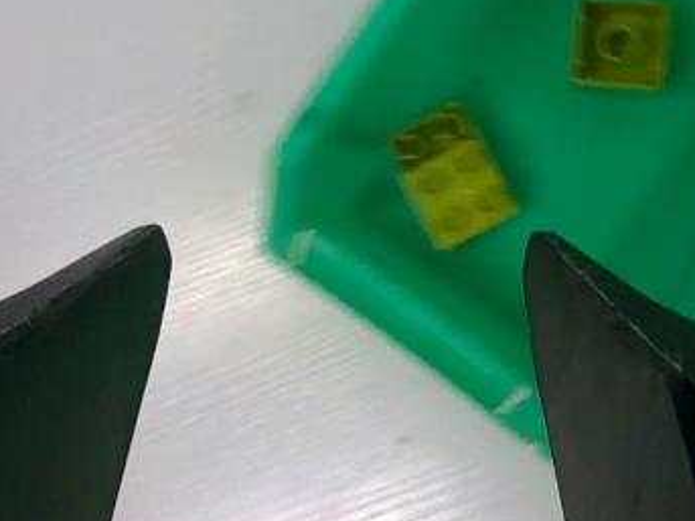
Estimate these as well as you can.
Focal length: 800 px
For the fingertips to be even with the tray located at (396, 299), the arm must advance 52 millimeters.
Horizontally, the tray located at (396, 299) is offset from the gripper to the right.
